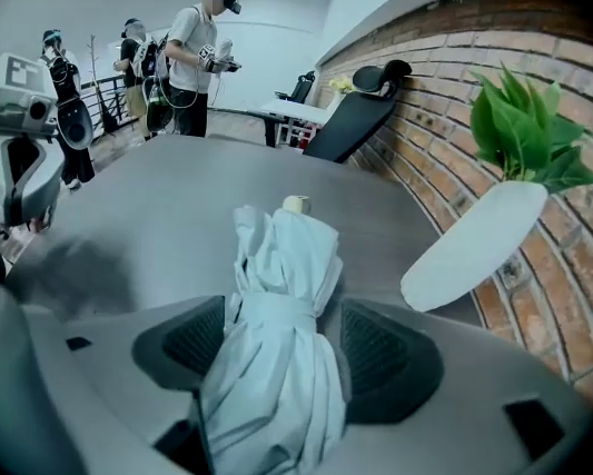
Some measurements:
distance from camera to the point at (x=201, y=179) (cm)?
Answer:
Close to 29.6 cm.
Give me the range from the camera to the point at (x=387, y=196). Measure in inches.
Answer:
Around 16.5 in.
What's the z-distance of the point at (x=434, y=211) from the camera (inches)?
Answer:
15.5 in.
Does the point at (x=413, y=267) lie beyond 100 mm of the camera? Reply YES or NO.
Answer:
YES
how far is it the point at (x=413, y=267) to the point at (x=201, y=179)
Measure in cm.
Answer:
The distance is about 40.6 cm.
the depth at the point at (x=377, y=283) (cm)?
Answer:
I'd estimate 23.5 cm.
